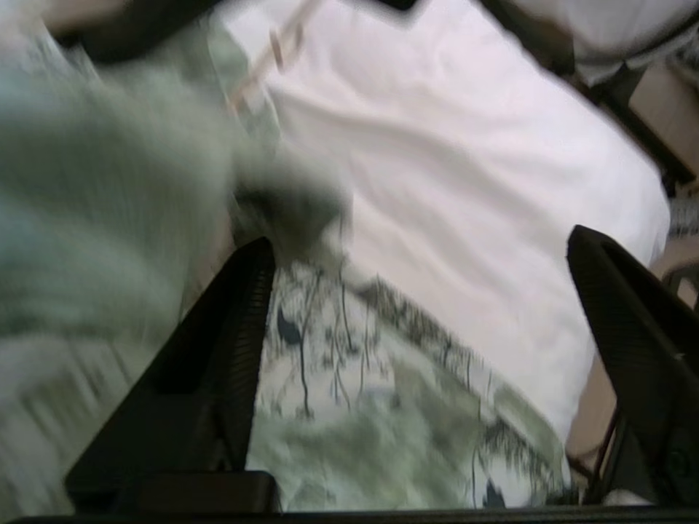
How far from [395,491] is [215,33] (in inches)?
13.21

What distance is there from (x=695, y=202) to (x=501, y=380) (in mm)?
1167

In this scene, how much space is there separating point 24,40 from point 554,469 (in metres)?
0.434

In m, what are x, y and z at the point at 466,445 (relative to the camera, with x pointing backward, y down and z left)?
(-0.313, 0.124, -0.079)

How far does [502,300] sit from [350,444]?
0.494 feet

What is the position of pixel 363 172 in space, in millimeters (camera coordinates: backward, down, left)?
(-349, -65, -11)

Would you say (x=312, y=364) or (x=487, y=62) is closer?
(x=312, y=364)

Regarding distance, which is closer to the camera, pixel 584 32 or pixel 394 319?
pixel 394 319

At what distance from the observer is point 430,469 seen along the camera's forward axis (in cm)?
30.3

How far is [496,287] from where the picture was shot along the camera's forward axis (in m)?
0.347

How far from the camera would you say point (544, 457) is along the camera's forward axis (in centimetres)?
32.5

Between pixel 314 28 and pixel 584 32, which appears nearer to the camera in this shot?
pixel 314 28

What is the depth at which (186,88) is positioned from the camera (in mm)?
325

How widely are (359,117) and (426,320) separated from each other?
0.525ft

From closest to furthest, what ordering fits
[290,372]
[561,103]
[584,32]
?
[290,372], [561,103], [584,32]

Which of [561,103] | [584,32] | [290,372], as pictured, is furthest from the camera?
[584,32]

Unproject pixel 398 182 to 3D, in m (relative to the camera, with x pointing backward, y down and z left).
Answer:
(-0.354, -0.060, -0.037)

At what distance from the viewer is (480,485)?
30.9 cm

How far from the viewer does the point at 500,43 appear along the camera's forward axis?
1.394 ft

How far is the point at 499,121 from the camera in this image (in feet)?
1.251

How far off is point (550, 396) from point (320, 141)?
9.92 inches

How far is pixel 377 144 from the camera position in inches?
14.07

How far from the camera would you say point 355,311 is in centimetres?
31.5
